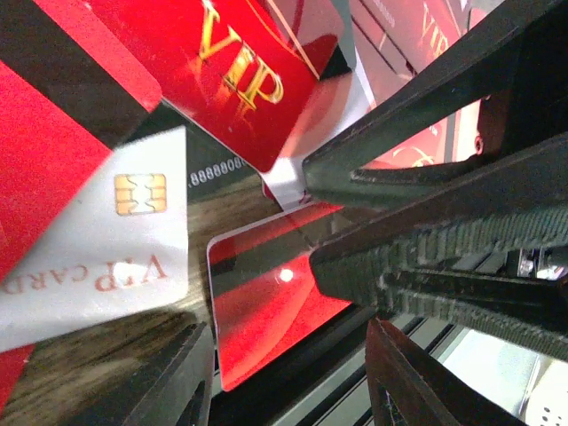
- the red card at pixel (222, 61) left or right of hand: Left
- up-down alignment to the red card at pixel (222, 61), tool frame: Up 2.8 in
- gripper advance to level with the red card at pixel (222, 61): 0.7 in
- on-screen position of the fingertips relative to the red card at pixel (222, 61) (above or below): Below
